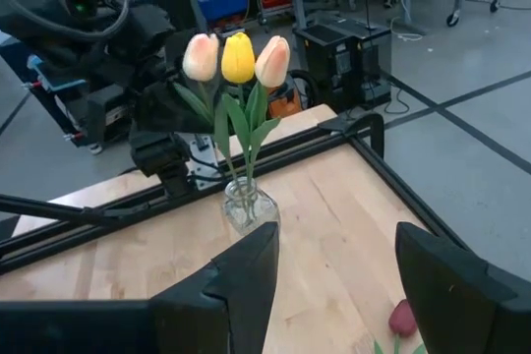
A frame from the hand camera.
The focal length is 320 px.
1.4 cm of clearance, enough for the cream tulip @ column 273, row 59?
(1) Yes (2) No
(2)
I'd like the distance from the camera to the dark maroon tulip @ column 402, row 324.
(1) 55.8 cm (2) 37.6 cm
(2)
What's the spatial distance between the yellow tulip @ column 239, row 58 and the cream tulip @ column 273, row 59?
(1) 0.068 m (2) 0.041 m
(2)
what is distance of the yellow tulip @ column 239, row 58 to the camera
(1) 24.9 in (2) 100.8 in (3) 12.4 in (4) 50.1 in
(3)
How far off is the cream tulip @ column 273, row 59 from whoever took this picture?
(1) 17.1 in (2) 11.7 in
(2)
